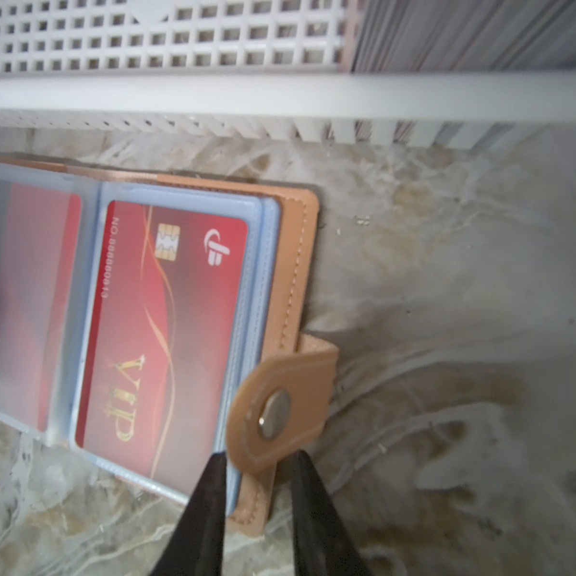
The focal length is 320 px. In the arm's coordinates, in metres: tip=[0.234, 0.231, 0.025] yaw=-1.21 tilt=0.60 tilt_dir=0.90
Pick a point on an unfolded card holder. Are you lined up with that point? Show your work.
Unfolded card holder: at (298, 234)
Where the gripper would land if lowered vertically: (267, 462)
Error right in the image ~ 0.011 m
Error up in the image ~ 0.065 m
Image right, in the arm's axes = (cos(yaw), sin(yaw)) = (cos(-1.21), sin(-1.21)) = (0.353, -0.936)
Image up, in the arm's axes = (-sin(yaw), cos(yaw)) = (0.936, 0.353)
Move = error right * image right + error up * image up = 0.011 * (0.353, -0.936) + 0.065 * (0.936, 0.353) = (0.065, 0.013) m
Goal = tip + move = (0.234, 0.231) + (0.065, 0.013) = (0.299, 0.244) m
Length of the move = sqrt(0.065**2 + 0.013**2) = 0.066 m
Lined up (within 0.02 m)? 0.066 >= 0.02, so no
